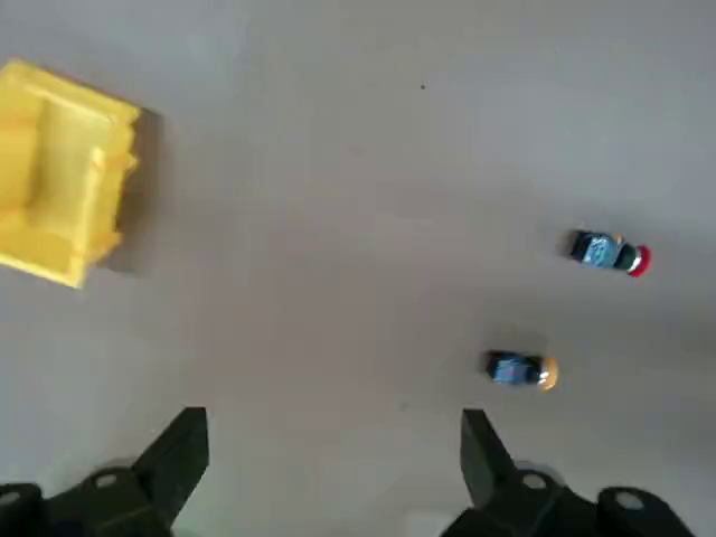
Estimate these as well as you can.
Q: How far does one of the bottles extend at its longest?
A) 6 cm
B) 10 cm
C) 29 cm
D) 17 cm
A: B
Q: Tell me the distance from the viewpoint to the yellow box.
A) 45 cm
B) 84 cm
C) 154 cm
A: A
Q: 7 cm: is one of the bottles wider than that?
A) No
B) Yes
A: A
